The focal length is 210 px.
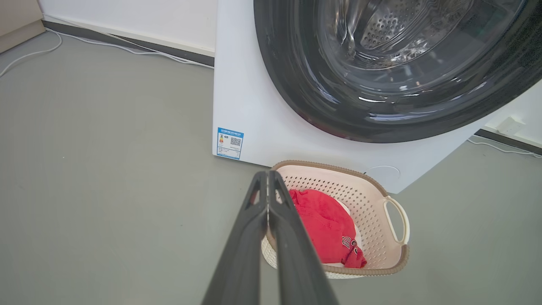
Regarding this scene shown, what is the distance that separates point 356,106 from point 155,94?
0.74 meters

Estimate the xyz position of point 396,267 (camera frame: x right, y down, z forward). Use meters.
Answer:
(0.250, 0.238, 0.392)

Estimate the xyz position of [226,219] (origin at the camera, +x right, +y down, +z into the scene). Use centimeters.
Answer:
(-10.6, 18.8, 52.4)

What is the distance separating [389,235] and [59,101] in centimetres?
107.3

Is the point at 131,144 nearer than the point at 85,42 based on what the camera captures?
Yes

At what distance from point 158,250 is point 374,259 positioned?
18.92 inches

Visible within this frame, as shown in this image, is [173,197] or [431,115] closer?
[431,115]

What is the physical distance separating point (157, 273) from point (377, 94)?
0.58 metres

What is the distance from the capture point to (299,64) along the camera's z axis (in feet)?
1.21

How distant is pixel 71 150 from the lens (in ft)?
1.90

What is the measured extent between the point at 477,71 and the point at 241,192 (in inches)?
22.24

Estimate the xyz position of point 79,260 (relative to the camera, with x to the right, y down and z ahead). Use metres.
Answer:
(-0.387, 0.236, 0.404)

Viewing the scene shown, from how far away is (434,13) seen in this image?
1.138 feet

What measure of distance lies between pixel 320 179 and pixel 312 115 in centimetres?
18.9

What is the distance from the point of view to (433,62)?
0.39m

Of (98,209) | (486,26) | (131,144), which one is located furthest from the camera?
(131,144)

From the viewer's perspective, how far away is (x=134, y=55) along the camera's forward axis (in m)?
0.95

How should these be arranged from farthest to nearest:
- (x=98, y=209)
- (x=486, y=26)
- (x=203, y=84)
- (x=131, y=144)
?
1. (x=203, y=84)
2. (x=131, y=144)
3. (x=98, y=209)
4. (x=486, y=26)

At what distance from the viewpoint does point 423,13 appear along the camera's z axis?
1.145 ft

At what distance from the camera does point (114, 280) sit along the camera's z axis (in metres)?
0.39

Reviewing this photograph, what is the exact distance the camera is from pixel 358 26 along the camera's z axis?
37.0cm

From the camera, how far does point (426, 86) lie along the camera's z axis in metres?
0.39

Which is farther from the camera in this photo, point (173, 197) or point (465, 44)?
point (173, 197)
